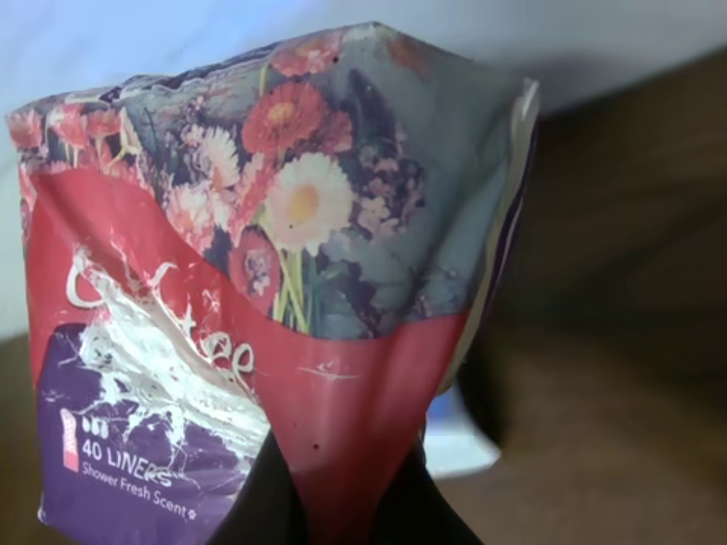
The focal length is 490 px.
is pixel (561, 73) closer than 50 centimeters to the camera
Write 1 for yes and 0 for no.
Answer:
1
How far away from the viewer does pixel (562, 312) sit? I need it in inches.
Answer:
9.1 inches
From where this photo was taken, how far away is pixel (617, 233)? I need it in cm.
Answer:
23.4 centimeters
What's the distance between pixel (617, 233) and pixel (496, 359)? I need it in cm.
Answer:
8.0 centimeters
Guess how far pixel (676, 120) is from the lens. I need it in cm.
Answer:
24.1 centimeters
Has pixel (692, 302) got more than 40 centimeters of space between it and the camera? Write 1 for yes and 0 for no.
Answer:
0
